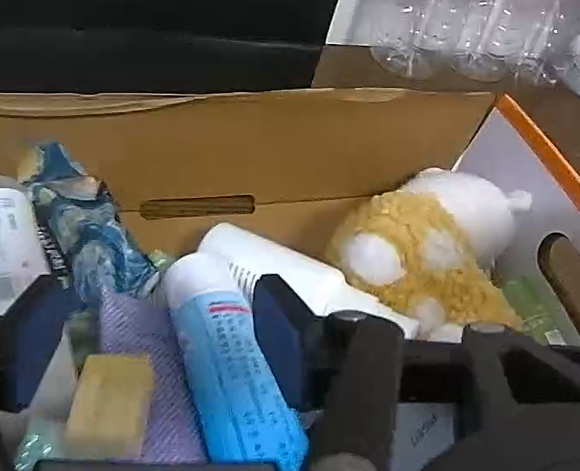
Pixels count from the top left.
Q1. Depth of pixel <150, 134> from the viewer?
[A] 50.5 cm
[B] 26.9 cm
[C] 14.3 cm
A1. B

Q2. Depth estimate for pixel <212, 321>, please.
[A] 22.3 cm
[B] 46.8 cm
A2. A

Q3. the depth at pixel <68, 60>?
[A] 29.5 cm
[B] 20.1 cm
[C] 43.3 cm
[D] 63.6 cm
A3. A

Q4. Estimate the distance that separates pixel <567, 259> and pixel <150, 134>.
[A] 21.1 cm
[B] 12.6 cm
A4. A

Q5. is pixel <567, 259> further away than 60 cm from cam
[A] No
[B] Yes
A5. A

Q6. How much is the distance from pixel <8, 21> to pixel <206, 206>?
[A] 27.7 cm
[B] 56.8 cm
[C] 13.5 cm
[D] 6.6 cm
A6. C

